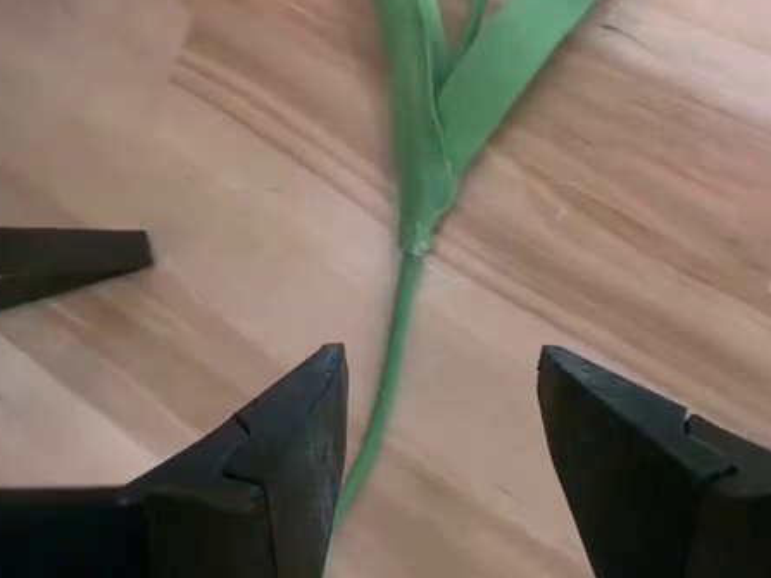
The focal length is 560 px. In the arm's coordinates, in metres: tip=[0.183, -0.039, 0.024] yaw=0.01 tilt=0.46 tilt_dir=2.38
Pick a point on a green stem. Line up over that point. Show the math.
Green stem: at (409, 275)
Spot straight below the gripper: (489, 334)
Error right in the image ~ -0.021 m
Error up in the image ~ 0.015 m
Image right, in the arm's axes = (cos(yaw), sin(yaw)) = (cos(0.01), sin(0.01)) = (1.000, 0.010)
Image up, in the arm's axes = (-sin(yaw), cos(yaw)) = (-0.010, 1.000)
Move = error right * image right + error up * image up = -0.021 * (1.000, 0.010) + 0.015 * (-0.010, 1.000) = (-0.021, 0.015) m
New position = tip + move = (0.183, -0.039) + (-0.021, 0.015) = (0.162, -0.024) m
Distance to move = sqrt((-0.021)**2 + 0.015**2) = 0.026 m
Lined up before moving (within 0.02 m)? 0.026 >= 0.02, so no
